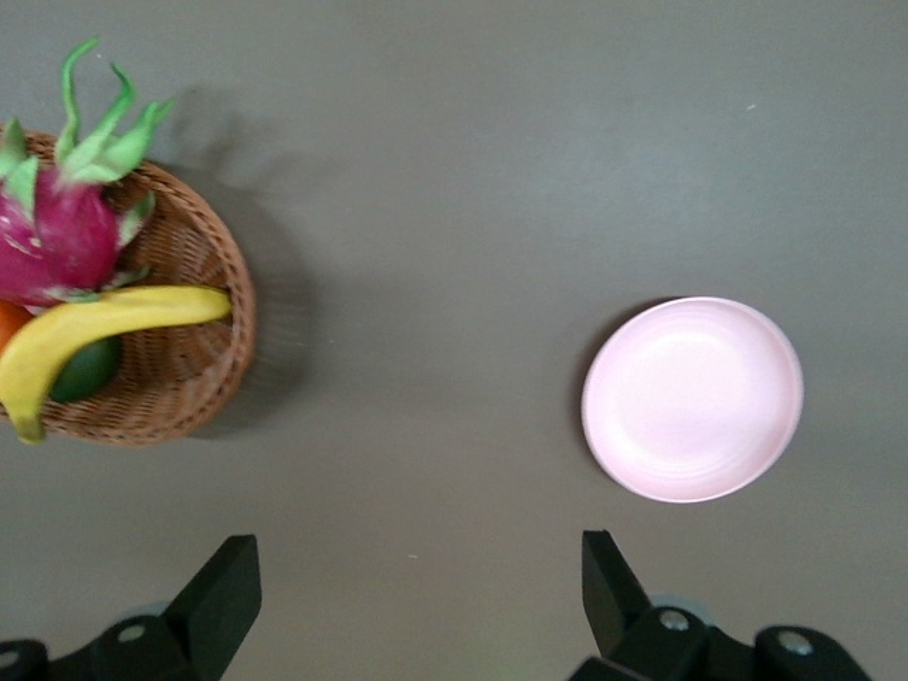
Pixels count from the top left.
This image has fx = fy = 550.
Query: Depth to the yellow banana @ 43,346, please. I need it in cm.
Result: The yellow banana @ 43,346 sits about 41.9cm away.
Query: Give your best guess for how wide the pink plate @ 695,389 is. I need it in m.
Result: Best guess: 0.198m.
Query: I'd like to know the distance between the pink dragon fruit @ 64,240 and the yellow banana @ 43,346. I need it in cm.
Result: approx 8.7cm
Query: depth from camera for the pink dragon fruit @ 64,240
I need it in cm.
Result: It's about 39.8cm away.
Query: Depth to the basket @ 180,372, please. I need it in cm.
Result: That's 50.9cm.
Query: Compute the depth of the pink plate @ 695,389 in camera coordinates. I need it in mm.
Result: Looks like 513mm.
